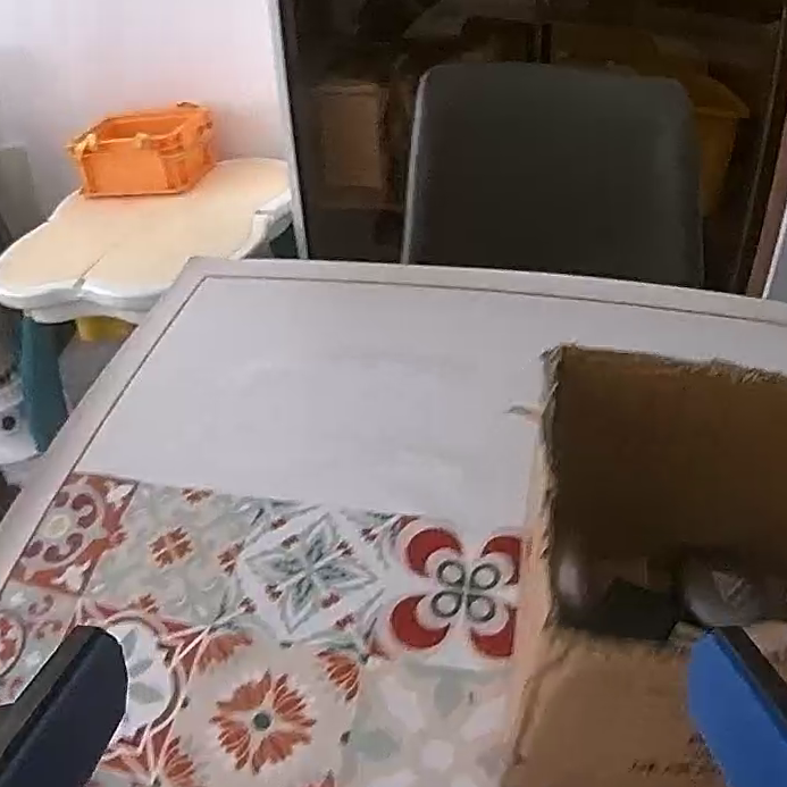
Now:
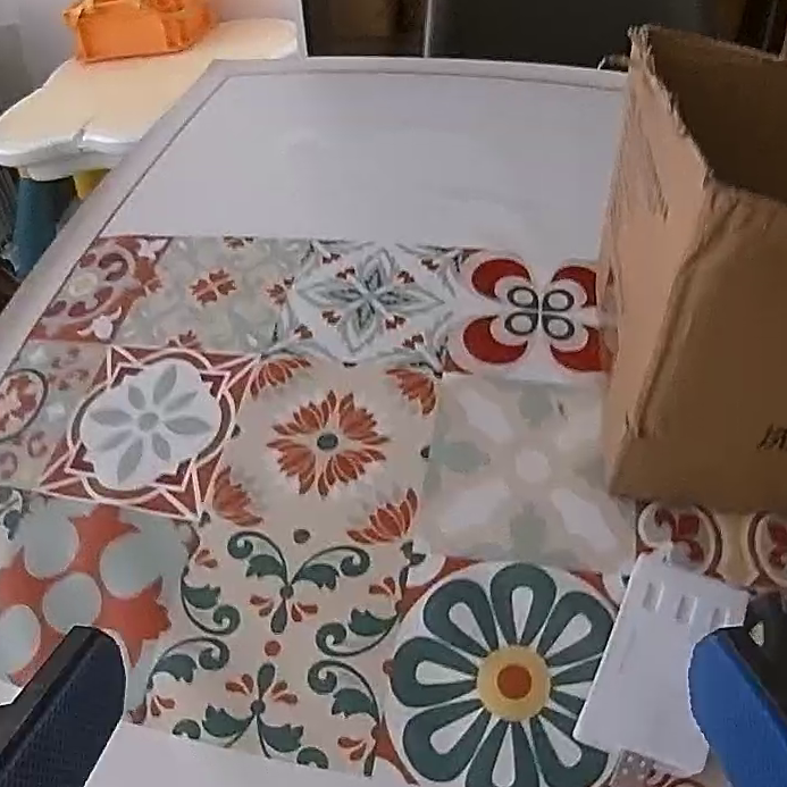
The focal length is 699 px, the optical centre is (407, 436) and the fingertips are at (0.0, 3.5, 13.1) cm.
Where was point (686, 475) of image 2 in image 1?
[568, 779]
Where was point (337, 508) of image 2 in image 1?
[267, 785]
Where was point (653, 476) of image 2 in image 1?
[538, 779]
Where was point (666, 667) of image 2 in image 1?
out of view
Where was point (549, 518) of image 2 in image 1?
out of view
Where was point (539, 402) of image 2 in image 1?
[452, 691]
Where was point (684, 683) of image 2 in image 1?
out of view
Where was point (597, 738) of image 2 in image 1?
out of view
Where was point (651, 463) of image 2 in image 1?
[533, 772]
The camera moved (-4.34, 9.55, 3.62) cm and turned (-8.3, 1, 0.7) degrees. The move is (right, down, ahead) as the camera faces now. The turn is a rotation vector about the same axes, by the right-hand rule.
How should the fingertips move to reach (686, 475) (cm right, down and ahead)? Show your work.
Match in image 1: (568, 779)
Lens distortion: too large to triangulate
Depth by eye ≈ 26.1 cm
Right of the camera ≈ 11.1 cm
Down from the camera ≈ 1.5 cm
From the fingertips = (right, down, depth) − fingertips = (11.1, 1.5, 26.1) − (0.0, 3.5, 13.1) = (11.1, -2.0, 13.0) cm
Between the fingers? no
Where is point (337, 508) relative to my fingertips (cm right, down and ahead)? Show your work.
Match in image 1: (267, 785)
Lens distortion: too large to triangulate
Depth by eye ≈ 29.2 cm
Right of the camera = (x − centre x) × depth / focal length = (337 − 407) × 29.2 / 699 = -2.9 cm
Down from the camera = (y − centre y) × depth / focal length = (508 − 436) × 29.2 / 699 = 3.0 cm
From the fingertips = (right, down, depth) − fingertips = (-2.9, 3.0, 29.2) − (0.0, 3.5, 13.1) = (-2.9, -0.5, 16.1) cm
Between the fingers? no
